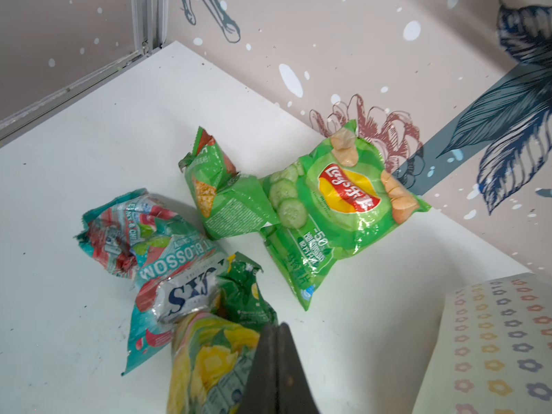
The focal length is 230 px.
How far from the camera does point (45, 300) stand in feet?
0.656

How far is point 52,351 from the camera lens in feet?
0.617

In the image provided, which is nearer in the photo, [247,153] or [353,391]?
[353,391]

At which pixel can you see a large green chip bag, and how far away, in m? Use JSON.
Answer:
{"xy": [337, 214], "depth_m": 0.291}

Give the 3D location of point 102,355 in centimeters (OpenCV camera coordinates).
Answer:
(-14.7, 11.8, 19.9)

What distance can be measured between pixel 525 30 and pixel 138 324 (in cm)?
54.5

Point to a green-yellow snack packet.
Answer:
(208, 357)

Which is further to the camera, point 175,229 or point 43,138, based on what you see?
point 43,138

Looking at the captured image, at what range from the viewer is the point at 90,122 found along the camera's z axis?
0.289 m

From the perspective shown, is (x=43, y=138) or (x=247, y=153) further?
(x=247, y=153)

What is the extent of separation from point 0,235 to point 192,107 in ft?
0.866

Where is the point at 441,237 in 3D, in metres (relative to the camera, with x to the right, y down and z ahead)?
(0.337, 0.058, 0.479)

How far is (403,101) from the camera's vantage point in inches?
16.18

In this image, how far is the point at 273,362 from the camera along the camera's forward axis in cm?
7.3

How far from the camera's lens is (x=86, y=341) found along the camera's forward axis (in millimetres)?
199

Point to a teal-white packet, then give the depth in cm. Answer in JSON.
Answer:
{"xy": [144, 250], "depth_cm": 17.9}

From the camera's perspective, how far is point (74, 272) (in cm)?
21.7

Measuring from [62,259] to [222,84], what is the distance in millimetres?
348

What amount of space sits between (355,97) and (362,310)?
0.341 metres

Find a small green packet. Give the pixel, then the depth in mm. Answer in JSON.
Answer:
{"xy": [227, 194], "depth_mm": 223}

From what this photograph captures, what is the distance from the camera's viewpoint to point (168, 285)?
176mm
